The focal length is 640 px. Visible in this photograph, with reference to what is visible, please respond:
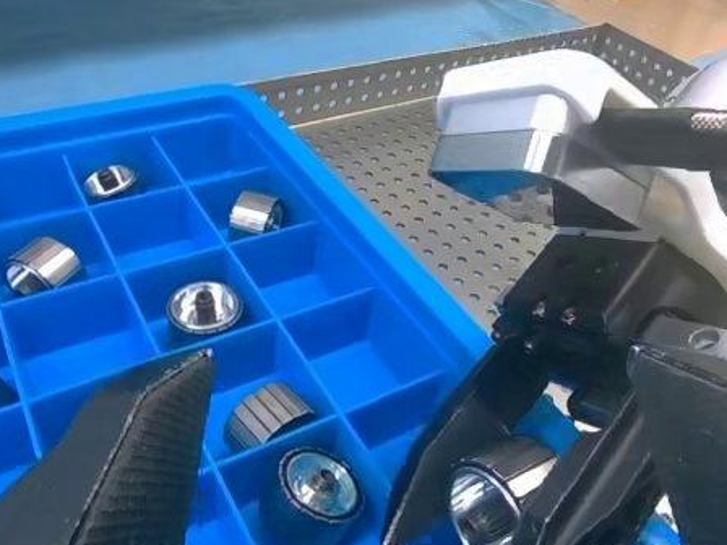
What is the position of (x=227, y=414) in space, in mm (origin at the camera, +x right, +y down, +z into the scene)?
(-59, 62, 274)

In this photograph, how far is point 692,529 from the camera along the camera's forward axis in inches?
3.32

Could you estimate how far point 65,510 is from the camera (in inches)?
2.41

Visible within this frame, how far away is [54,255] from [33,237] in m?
0.027

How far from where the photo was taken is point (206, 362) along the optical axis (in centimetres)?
10.0

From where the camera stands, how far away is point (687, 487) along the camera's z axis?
8.6 cm

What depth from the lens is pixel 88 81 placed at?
1.660 ft

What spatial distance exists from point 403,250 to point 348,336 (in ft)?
0.164

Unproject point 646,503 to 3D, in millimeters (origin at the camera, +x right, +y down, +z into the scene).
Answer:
(68, 55, 148)

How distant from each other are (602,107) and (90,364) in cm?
24.5

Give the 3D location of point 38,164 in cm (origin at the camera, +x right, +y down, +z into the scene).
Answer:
(-17.9, -5.9, 34.9)

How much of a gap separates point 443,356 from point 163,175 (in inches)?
8.14

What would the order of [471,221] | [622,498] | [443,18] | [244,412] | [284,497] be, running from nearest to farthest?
[622,498] → [284,497] → [244,412] → [471,221] → [443,18]

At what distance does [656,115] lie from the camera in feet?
0.431

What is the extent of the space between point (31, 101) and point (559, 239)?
43.0 centimetres

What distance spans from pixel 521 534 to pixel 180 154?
1.031 ft

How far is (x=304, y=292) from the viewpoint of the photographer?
13.32 inches

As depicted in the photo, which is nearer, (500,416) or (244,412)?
(500,416)

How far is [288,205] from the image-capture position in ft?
1.180

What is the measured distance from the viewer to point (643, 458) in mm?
149

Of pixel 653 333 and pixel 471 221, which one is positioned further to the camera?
pixel 471 221

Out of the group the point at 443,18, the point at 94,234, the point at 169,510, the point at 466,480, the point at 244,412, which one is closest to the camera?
the point at 169,510
